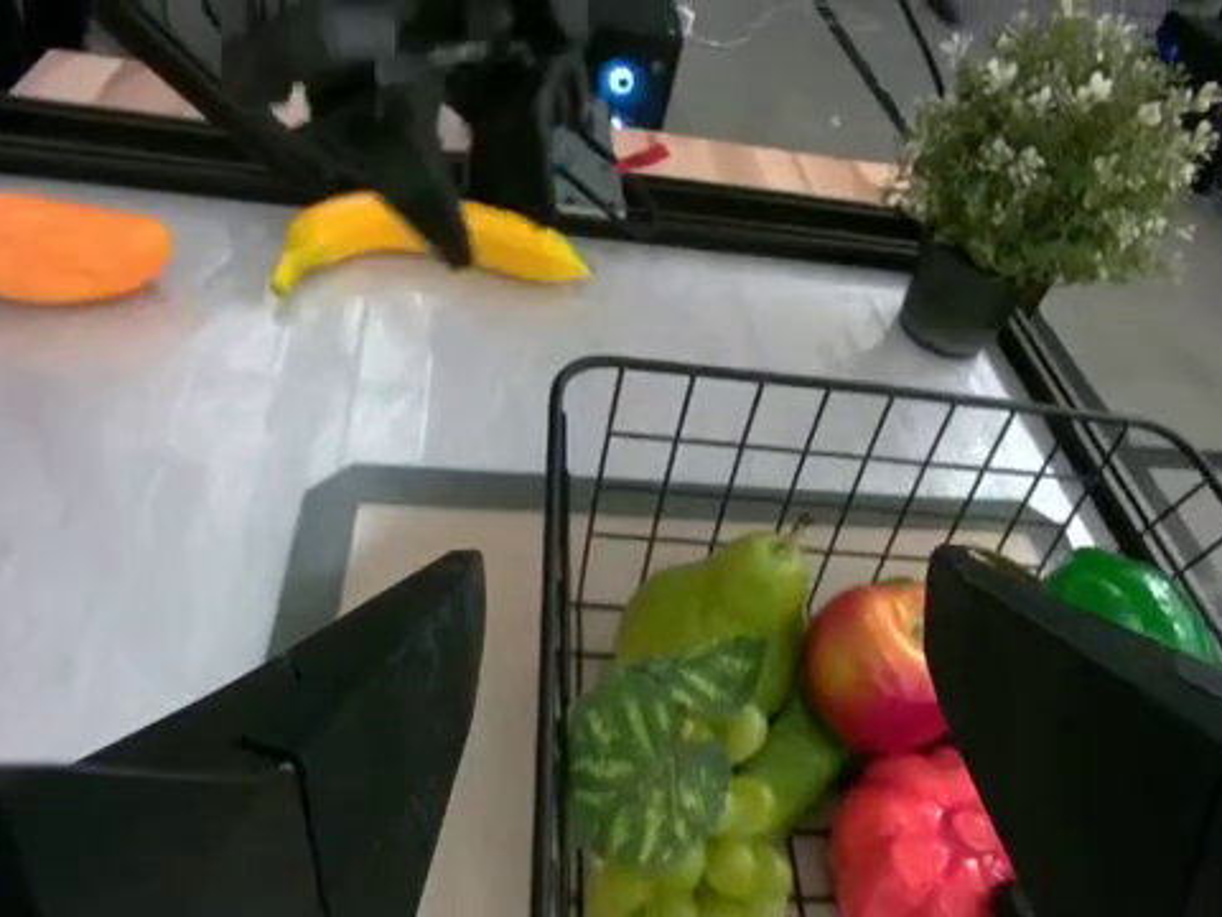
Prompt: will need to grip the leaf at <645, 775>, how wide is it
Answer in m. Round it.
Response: I'd say 0.05 meters.

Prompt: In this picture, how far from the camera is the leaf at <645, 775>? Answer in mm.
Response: Close to 224 millimeters.

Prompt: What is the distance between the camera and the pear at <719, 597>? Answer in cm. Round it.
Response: Looks like 31 centimeters.

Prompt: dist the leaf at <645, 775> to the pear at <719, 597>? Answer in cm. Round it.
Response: It's about 9 centimeters.

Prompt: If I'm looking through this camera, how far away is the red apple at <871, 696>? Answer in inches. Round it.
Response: 11 inches.

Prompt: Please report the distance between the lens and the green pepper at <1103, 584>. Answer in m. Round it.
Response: I'd estimate 0.31 meters.

